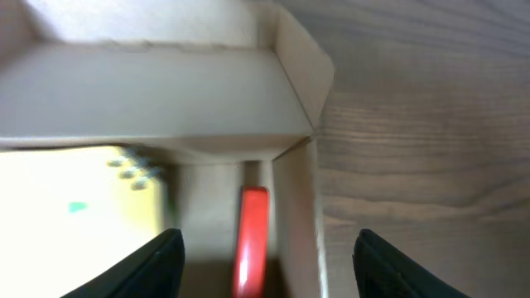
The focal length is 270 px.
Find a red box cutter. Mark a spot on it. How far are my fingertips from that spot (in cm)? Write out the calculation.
Where the fingertips would meet: at (264, 244), depth ~ 9.5 cm
Red box cutter: at (251, 253), depth ~ 19.1 cm
Forward = object depth - fingertip depth = 19.1 - 9.5 = 9.6 cm
Right of the fingertips ~ -1.0 cm
Down from the fingertips ~ 4.0 cm
Distance = sqrt(forward**2 + right**2 + down**2) = sqrt(9.6**2 + (-1.0)**2 + 4.0**2) = 10.4 cm
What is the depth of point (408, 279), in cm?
6.2
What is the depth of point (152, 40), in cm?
23.1
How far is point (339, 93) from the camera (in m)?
0.270
